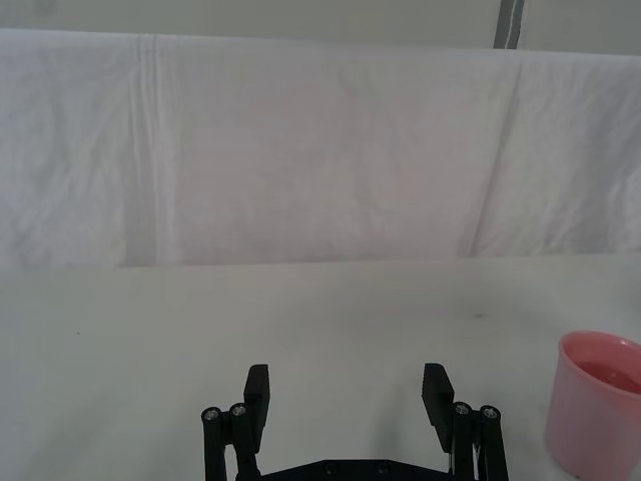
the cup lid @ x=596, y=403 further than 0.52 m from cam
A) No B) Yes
A
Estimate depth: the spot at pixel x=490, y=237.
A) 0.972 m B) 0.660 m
B
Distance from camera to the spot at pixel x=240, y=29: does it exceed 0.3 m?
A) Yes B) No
A
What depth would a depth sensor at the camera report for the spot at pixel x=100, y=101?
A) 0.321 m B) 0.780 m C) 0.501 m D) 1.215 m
C
